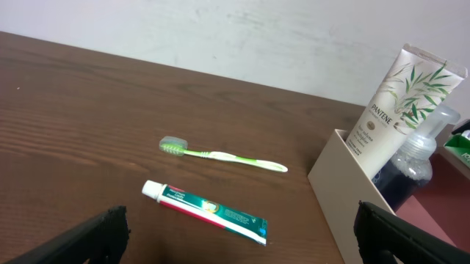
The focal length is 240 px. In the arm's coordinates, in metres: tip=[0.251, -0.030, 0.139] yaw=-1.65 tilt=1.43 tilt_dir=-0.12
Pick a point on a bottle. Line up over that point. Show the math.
Bottle: pixel (405, 174)
Where the gripper would land: below the picture
Gap right in the picture: about 0.203 m
Gap up in the picture: about 0.125 m
Picture right, in the arm's axes = (cos(yaw), sin(yaw)) = (cos(-1.65), sin(-1.65)) = (-0.079, -0.997)
Picture up, in the arm's axes = (-sin(yaw), cos(yaw)) = (0.997, -0.079)
Move = gap right * picture right + gap up * picture up = 0.203 * (-0.079, -0.997) + 0.125 * (0.997, -0.079) = (0.109, -0.212) m
Target = tip + move = (0.251, -0.030) + (0.109, -0.212) = (0.360, -0.242) m
Length of the move = sqrt(0.109^2 + (-0.212)^2) = 0.238 m
Lined up before the move (within 0.02 m)? 0.238 >= 0.02, so no
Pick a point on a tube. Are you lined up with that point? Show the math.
Tube: pixel (423, 77)
Where the gripper would land: below the picture
Gap right in the picture: about 0.169 m
Gap up in the picture: about 0.152 m
Picture right, in the arm's axes = (cos(yaw), sin(yaw)) = (cos(-1.65), sin(-1.65)) = (-0.079, -0.997)
Picture up, in the arm's axes = (-sin(yaw), cos(yaw)) = (0.997, -0.079)
Move = gap right * picture right + gap up * picture up = 0.169 * (-0.079, -0.997) + 0.152 * (0.997, -0.079) = (0.138, -0.181) m
Target = tip + move = (0.251, -0.030) + (0.138, -0.181) = (0.389, -0.211) m
Length of the move = sqrt(0.138^2 + (-0.181)^2) = 0.228 m
Lined up (within 0.02 m)? 0.228 >= 0.02, so no
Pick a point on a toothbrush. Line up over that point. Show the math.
Toothbrush: pixel (173, 145)
Where the gripper would land: below the picture
Gap right in the picture: about -0.052 m
Gap up in the picture: about 0.204 m
Picture right, in the arm's axes = (cos(yaw), sin(yaw)) = (cos(-1.65), sin(-1.65)) = (-0.079, -0.997)
Picture up, in the arm's axes = (-sin(yaw), cos(yaw)) = (0.997, -0.079)
Move = gap right * picture right + gap up * picture up = -0.052 * (-0.079, -0.997) + 0.204 * (0.997, -0.079) = (0.207, 0.036) m
Target = tip + move = (0.251, -0.030) + (0.207, 0.036) = (0.458, 0.006) m
Length of the move = sqrt(0.207^2 + 0.036^2) = 0.210 m
Lined up before the move (within 0.02 m)? 0.210 >= 0.02, so no
